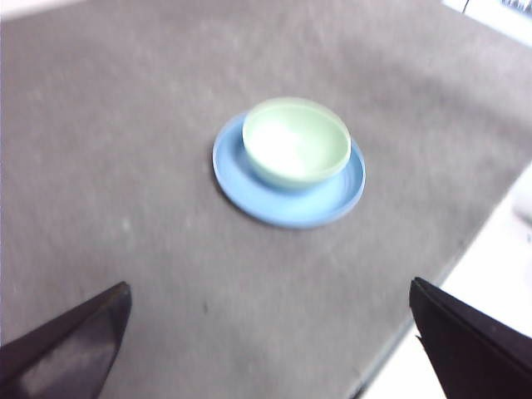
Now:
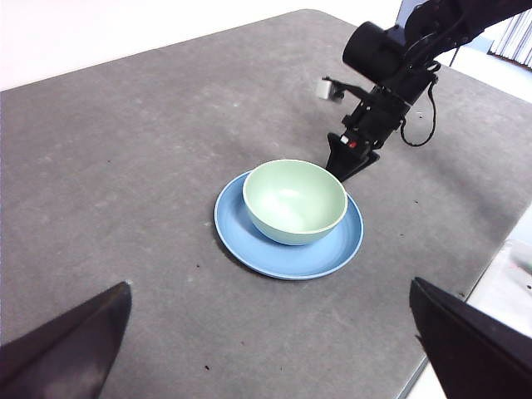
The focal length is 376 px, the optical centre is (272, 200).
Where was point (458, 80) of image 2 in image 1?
[471, 26]
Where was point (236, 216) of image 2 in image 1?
[235, 159]
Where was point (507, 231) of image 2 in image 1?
[510, 184]
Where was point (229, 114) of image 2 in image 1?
[228, 52]
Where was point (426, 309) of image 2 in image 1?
on the gripper
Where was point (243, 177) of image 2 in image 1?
[242, 117]
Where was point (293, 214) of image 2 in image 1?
[294, 160]
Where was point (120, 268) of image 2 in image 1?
[117, 210]
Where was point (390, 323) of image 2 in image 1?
[387, 270]
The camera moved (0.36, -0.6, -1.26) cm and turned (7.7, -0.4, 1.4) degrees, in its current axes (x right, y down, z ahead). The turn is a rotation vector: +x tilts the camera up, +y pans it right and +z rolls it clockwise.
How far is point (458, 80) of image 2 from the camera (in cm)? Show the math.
Match in image 1: (471, 26)
Lens distortion: small
With the camera's turn undone = (471, 26) rotated by (-7.7, 0.4, -1.4) degrees = (461, 79)
Shift in x = 461 - 458 = 3 px, too small to triangulate
Depth by eye ≈ 90.4 cm
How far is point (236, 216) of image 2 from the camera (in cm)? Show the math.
Match in image 1: (235, 159)
Lens distortion: small
With the camera's turn undone = (235, 159) rotated by (-7.7, 0.4, -1.4) degrees = (237, 211)
Shift in y = 211 - 216 = -5 px, too small to triangulate
Depth by eye ≈ 51.8 cm
